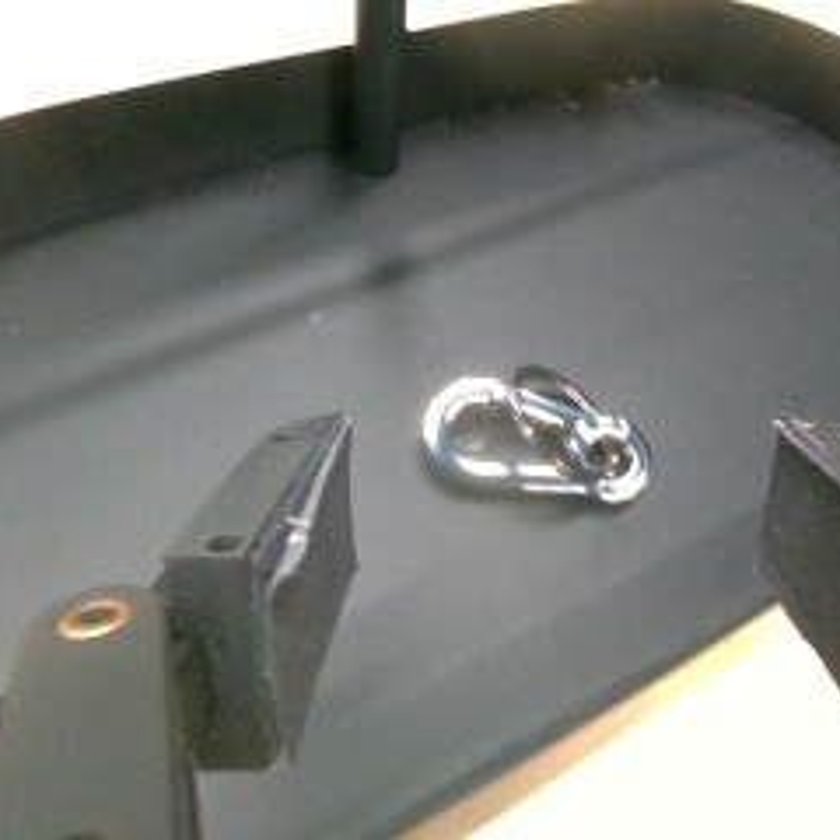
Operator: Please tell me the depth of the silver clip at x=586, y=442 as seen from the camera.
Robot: Approximately 16.5 cm.
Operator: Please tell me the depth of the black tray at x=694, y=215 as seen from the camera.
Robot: Approximately 21.5 cm.
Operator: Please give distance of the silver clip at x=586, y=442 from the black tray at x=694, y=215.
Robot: They're about 8.8 cm apart.
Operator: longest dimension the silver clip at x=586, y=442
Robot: Somewhere around 4.8 cm.
